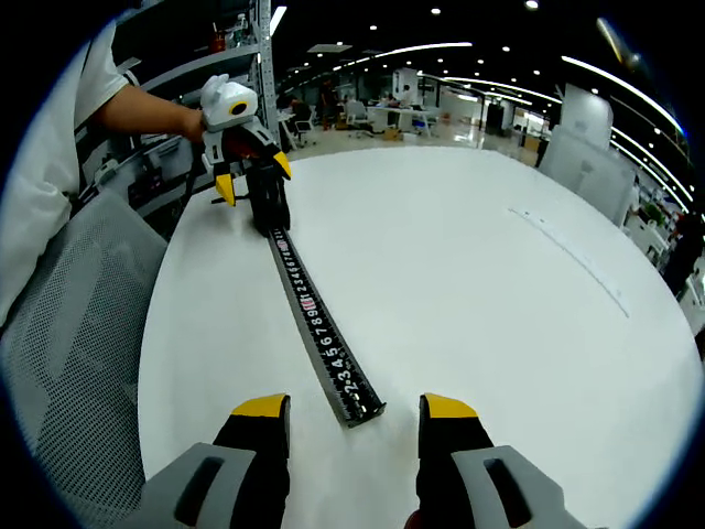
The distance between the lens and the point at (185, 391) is thirteen centimetres.
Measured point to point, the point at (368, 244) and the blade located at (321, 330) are twelve centimetres apart.
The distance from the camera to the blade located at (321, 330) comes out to seventeen centimetres.
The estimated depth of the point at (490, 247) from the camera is twenty-five centimetres.
